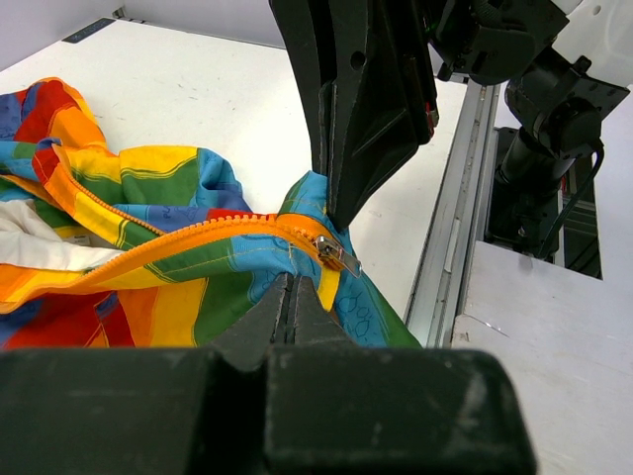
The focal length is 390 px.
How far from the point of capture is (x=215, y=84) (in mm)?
589

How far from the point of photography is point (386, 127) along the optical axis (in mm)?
193

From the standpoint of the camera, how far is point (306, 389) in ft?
0.105

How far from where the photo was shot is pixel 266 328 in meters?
0.092

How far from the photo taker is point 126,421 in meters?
0.030

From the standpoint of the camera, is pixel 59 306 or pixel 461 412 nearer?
pixel 461 412

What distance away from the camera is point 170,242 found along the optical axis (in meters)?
0.169

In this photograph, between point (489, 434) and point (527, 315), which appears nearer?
point (489, 434)

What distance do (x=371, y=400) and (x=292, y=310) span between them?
0.077 meters

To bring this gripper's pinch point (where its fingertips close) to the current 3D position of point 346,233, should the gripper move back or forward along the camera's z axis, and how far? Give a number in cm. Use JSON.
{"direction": "forward", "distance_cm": 4.8}

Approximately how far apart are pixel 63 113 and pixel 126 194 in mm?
166

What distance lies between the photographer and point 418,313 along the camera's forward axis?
1.143ft

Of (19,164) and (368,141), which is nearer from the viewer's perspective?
(368,141)

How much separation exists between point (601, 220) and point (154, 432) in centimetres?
51.8

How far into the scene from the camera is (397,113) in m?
0.198

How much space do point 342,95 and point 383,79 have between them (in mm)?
27

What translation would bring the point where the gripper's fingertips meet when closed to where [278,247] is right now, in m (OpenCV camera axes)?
(-0.007, -0.014, 0.011)

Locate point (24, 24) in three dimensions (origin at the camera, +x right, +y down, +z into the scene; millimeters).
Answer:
(-466, -355, 630)

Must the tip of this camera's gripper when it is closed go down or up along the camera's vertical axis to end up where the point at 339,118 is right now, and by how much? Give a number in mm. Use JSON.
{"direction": "up", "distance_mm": 73}

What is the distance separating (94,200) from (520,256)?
0.400 metres

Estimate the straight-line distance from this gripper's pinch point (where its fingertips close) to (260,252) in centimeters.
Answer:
2.1

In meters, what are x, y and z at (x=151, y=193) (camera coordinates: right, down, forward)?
(-0.151, -0.046, 0.372)

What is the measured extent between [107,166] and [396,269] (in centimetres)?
30.3

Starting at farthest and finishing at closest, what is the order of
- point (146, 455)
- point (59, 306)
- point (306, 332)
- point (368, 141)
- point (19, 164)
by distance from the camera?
point (19, 164) > point (59, 306) > point (368, 141) > point (306, 332) > point (146, 455)

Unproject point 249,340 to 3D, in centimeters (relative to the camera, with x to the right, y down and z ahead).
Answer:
(-1.3, 2.2, 8.4)

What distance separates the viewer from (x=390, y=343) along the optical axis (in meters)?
0.217

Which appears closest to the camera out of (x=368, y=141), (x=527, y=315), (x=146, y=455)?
(x=146, y=455)
